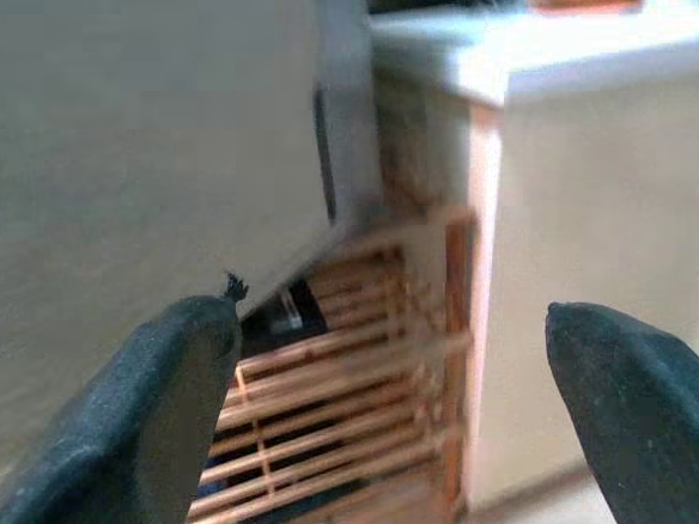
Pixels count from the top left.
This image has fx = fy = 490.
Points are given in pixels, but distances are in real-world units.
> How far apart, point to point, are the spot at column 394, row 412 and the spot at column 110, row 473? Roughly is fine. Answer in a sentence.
The Euclidean distance from the spot at column 394, row 412 to the spot at column 110, row 473 measures 80 centimeters.
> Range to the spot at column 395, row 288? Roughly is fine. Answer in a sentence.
The distance from the camera to the spot at column 395, row 288 comes out to 76 centimeters.
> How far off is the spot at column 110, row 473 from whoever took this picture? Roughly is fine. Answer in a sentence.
Along the camera's viewing axis, the spot at column 110, row 473 is 6 centimeters out.
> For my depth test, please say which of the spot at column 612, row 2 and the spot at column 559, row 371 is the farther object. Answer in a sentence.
In terms of distance to the camera, between the spot at column 612, row 2 and the spot at column 559, row 371 the larger belongs to the spot at column 612, row 2.
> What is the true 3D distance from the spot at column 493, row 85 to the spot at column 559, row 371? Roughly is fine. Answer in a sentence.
The vector from the spot at column 493, row 85 to the spot at column 559, row 371 has a length of 40 centimeters.
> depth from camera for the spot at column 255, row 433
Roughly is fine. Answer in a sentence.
From the viewpoint of this photo, the spot at column 255, row 433 is 73 centimeters away.
